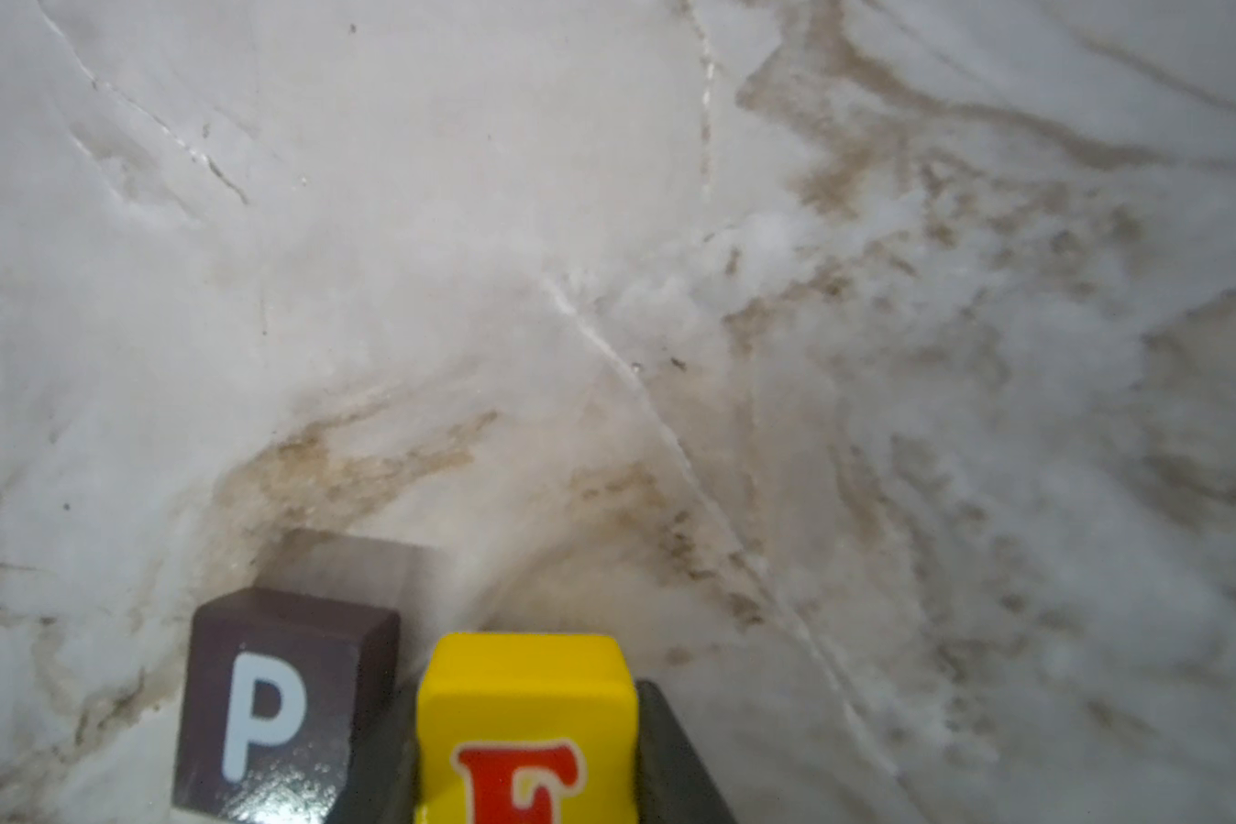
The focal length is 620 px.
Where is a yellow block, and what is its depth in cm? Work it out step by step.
Position in the image: (525, 820)
Endpoints: (420, 775), (634, 775)
Size in pixels = 634 - 420 = 214 px
Actual size ≈ 2.7 cm
Depth = focal length · actual size / size in pixels = 620 · 2.7 / 214 = 7.8 cm
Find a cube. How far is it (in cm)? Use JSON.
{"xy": [293, 660], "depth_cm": 9.4}
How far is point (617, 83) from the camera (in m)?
0.11
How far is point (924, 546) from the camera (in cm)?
9.2
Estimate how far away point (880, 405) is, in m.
0.10
